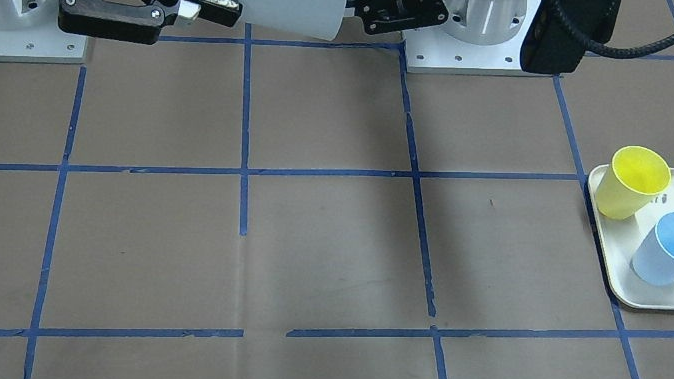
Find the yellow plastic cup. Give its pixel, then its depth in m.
(634, 177), 0.945 m
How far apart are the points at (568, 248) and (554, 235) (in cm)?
2.5
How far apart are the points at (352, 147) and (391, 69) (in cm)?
17.0
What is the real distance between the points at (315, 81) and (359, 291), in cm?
34.8
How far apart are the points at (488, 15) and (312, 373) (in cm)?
61.1
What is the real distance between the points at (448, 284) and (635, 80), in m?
0.490
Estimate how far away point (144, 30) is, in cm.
41.0
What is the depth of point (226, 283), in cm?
88.1
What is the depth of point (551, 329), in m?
0.872
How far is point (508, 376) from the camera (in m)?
0.838
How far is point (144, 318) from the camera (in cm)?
85.7
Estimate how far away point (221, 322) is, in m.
0.860
